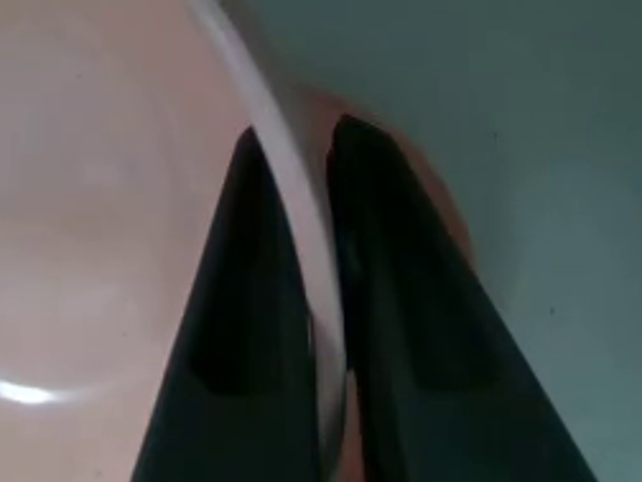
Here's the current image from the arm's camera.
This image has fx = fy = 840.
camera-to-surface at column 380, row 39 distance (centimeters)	27.7
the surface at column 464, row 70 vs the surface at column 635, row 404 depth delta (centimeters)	6.0
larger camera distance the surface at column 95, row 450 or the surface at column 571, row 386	surface at column 571, row 386
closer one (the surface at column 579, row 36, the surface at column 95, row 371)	surface at column 95, row 371
